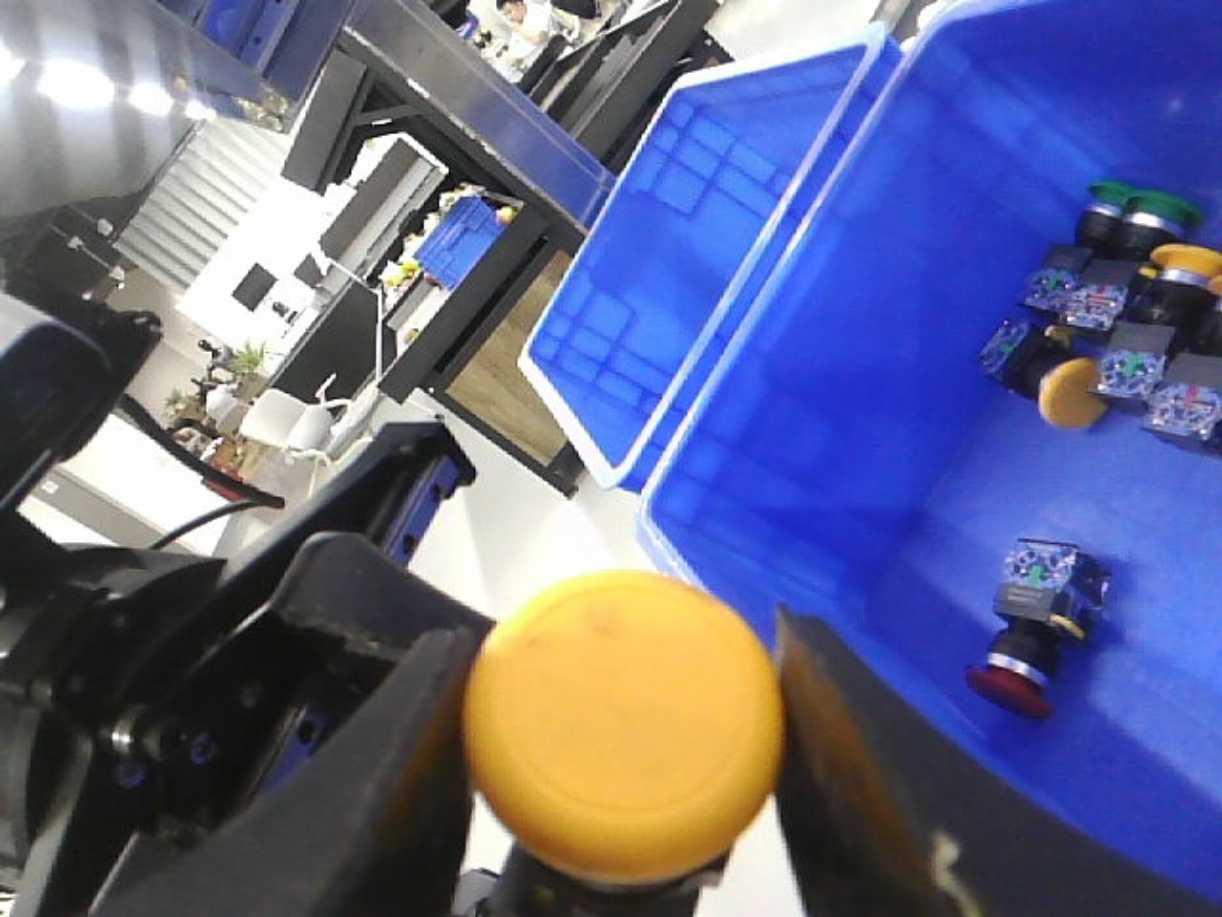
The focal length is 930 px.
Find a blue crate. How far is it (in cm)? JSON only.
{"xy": [745, 144], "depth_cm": 89.4}
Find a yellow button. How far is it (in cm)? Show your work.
Location: (625, 721)
Endpoints: (464, 727), (781, 727)
Size in the image = 781 - 464 = 317 px
True size ~ 3.1 cm
Depth = focal length * true size / size in the image = 930 * 3.1 / 317 = 9.1 cm
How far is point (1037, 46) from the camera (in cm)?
45.8
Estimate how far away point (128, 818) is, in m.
0.158
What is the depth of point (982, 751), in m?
0.430
